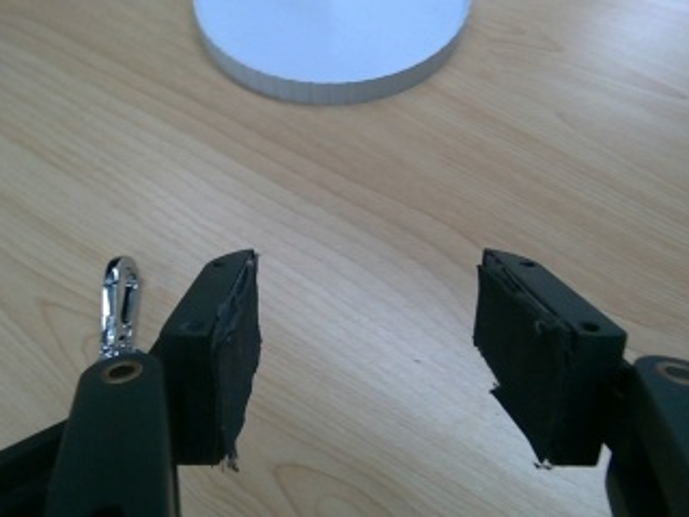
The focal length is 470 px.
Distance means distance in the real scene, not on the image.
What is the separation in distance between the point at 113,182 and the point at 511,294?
21.7 cm

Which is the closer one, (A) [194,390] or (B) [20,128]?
(A) [194,390]

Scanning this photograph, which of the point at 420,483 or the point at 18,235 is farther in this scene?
the point at 18,235

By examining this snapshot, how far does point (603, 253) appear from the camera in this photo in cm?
22.4

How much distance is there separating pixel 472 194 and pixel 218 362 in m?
0.193

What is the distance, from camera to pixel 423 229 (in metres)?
0.228

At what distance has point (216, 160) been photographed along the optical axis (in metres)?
0.243

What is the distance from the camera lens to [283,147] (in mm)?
248

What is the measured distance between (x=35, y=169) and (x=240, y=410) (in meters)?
0.226

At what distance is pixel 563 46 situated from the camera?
0.286 metres

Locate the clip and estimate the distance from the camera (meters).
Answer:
(119,304), 0.198 meters

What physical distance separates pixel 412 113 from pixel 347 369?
0.480 feet

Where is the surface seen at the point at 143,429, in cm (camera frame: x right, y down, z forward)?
(-2.5, 2.1, 5.6)

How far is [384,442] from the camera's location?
0.185 meters

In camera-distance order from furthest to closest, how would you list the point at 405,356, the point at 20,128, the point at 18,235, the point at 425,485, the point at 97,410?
the point at 20,128 > the point at 18,235 > the point at 405,356 > the point at 425,485 > the point at 97,410

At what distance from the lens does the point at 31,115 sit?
25.5cm

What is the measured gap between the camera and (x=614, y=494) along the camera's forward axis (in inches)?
2.68

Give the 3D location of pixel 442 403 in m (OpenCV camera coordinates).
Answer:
(0.040, 0.059, 0.192)
